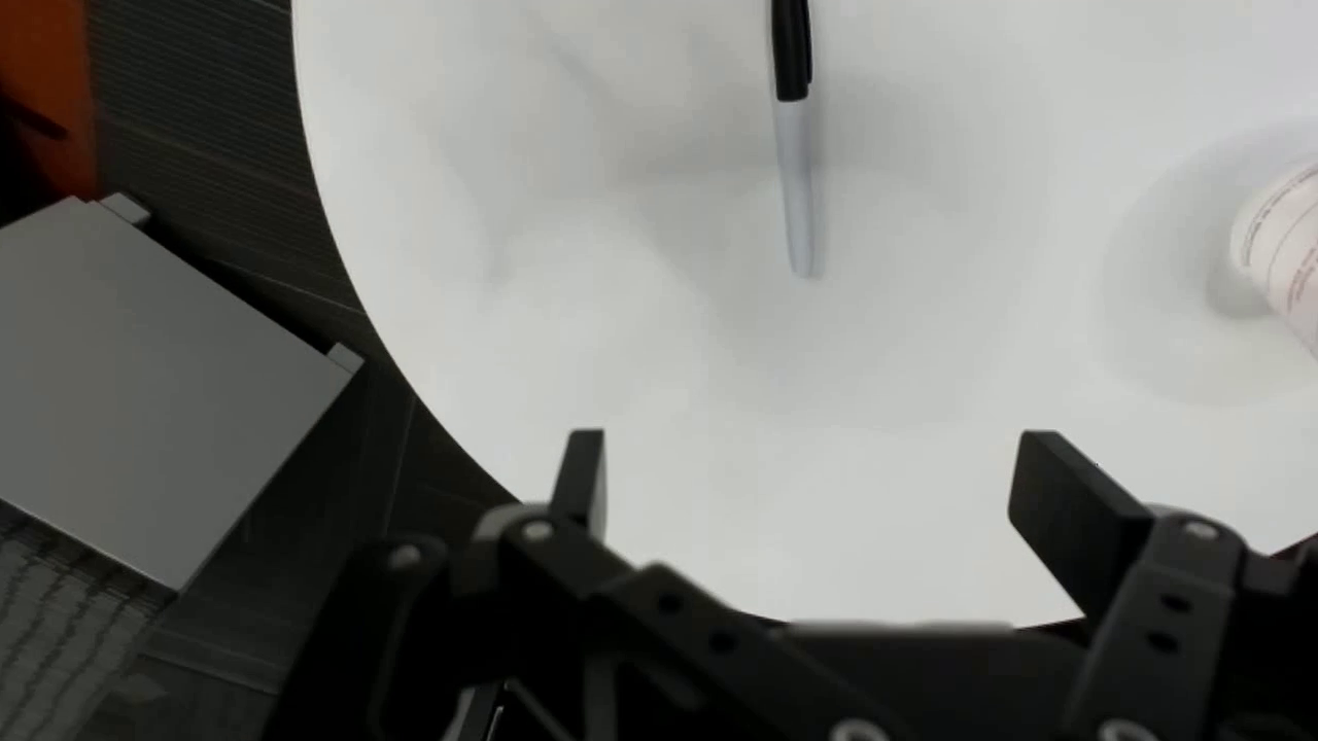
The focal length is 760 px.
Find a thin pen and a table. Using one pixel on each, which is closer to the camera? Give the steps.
Thin pen: at (795, 165), depth: about 34.6 cm
Table: at (927, 329), depth: about 39.2 cm
Comparison: 34.6 < 39.2
Closer: thin pen
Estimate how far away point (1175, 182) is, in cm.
33.7
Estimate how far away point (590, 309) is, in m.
0.412
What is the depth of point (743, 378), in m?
0.424
